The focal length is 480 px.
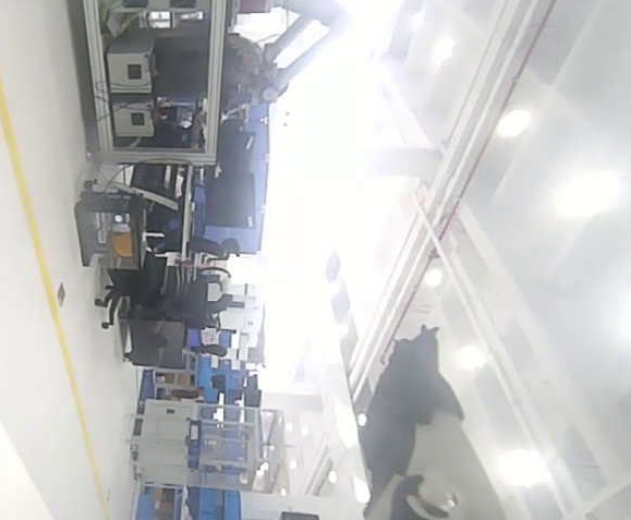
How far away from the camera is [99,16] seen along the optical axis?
273.1 cm

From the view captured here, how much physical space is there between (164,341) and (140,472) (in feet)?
5.86

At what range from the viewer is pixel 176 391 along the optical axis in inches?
222.01

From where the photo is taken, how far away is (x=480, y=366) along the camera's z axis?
600.8cm

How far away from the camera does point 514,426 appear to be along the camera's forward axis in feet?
18.20

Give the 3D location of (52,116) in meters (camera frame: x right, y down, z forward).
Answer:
(-1.409, -0.789, 2.441)

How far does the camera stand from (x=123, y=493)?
4.54 m

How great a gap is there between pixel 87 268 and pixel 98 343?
0.71 meters

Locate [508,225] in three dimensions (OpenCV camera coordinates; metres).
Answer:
(1.782, -0.280, 5.982)

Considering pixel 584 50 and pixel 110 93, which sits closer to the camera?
pixel 110 93

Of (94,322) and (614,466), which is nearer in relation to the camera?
(94,322)

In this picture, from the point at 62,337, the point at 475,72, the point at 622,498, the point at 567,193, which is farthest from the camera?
the point at 475,72

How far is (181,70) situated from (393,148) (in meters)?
4.00

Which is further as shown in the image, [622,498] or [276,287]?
[276,287]

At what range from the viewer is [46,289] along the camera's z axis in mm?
2406

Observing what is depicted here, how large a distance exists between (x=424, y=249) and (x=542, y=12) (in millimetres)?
2459

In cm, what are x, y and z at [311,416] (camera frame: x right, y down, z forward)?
(-11.0, 212.8, 662.9)

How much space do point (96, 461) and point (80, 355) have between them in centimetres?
109.4

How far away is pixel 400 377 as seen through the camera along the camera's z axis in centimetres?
12.0

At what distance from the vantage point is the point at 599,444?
4893 mm

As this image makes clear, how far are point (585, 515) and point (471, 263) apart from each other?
2646mm

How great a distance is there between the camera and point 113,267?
3735 mm

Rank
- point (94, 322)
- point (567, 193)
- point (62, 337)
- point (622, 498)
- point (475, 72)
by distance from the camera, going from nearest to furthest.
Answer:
point (62, 337) → point (94, 322) → point (622, 498) → point (567, 193) → point (475, 72)
